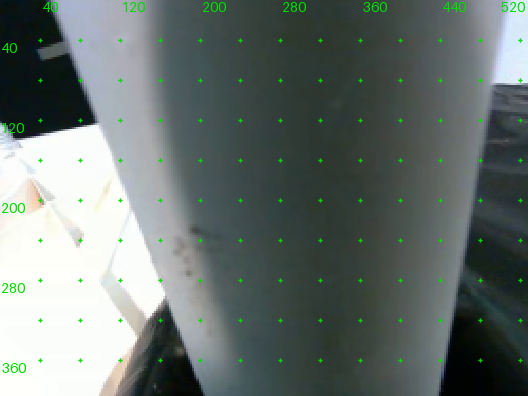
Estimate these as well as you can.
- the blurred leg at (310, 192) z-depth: 1.8 in
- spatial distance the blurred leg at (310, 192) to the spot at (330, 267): 0.5 in
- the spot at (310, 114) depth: 1.6 in
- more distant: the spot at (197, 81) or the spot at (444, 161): the spot at (444, 161)
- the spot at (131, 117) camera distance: 1.9 in
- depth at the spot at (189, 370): 2.5 in
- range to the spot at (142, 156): 2.0 in
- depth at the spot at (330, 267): 2.0 in
